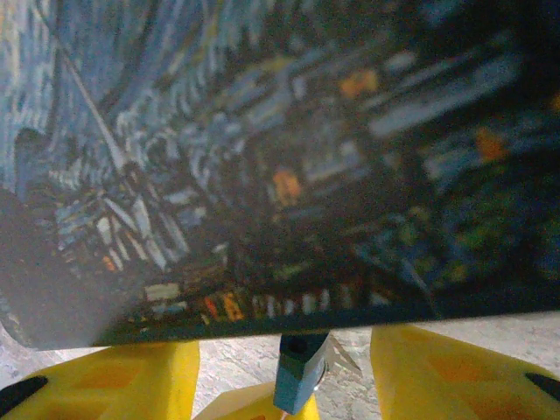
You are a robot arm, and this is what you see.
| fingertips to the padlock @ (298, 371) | 0.4 in |
